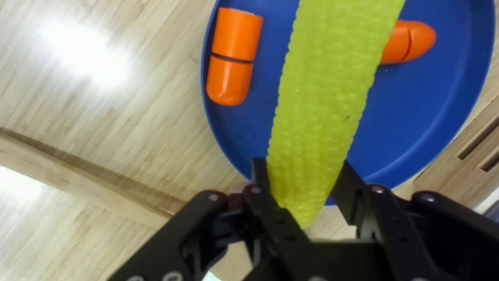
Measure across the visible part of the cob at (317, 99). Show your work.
Physical span ≈ 4.1 cm
Edge pixels: (279, 86), (361, 116)
Span in pixels = √((361 − 279)² + (116 − 86)²) = 87 px
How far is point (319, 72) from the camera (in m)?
0.122
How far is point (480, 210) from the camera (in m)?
0.260
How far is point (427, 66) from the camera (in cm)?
26.8
